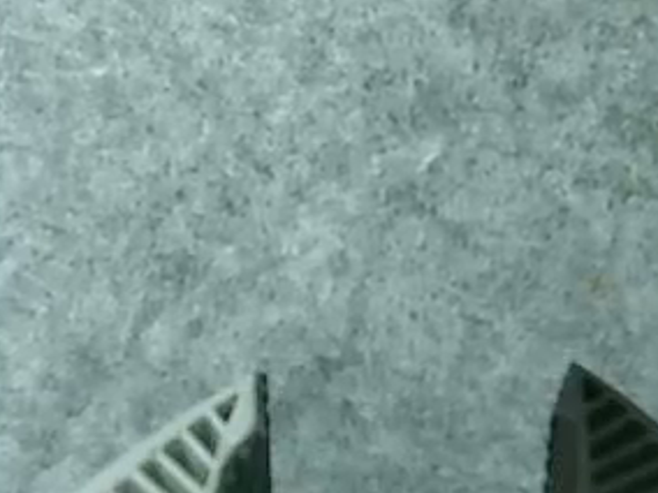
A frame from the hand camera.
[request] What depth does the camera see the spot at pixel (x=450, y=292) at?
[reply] 0.152 metres
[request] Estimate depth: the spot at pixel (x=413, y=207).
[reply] 0.152 metres
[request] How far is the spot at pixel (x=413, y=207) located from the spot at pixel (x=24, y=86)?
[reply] 0.057 metres
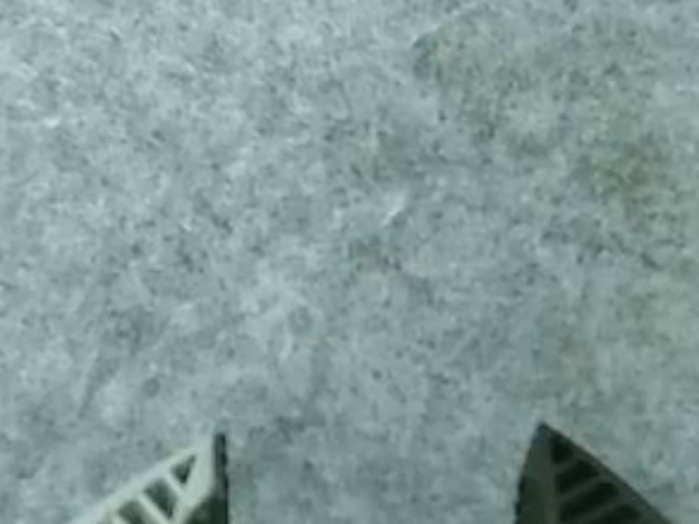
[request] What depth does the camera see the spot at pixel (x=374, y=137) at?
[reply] 0.156 metres
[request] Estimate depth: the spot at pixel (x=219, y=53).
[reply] 0.152 metres
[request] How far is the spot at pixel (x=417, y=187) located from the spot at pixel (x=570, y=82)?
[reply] 0.030 metres
